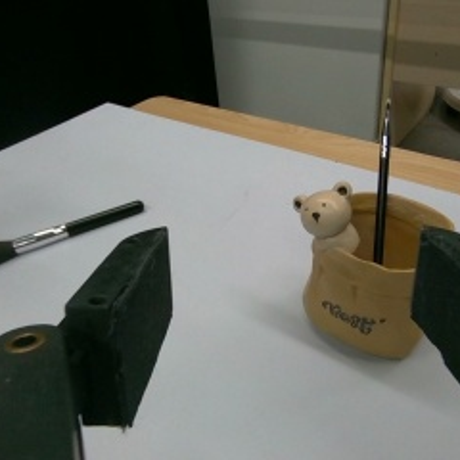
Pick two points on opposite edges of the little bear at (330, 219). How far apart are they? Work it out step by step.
True span: about 3.2 cm
Edge pixels: (321, 192), (340, 248)
Span in pixels = sqrt((340 - 321)^2 + (248 - 192)^2) = 59 px
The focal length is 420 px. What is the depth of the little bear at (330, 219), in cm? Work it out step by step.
Distance = focal length * true span / span in pixels = 420 * 3.2 / 59 = 22.8 cm
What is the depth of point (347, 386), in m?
0.243
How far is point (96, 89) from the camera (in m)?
1.322
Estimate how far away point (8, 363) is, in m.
0.061
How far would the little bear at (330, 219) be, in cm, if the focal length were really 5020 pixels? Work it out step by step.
Distance = focal length * true span / span in pixels = 5020 * 3.2 / 59 = 272.3 cm
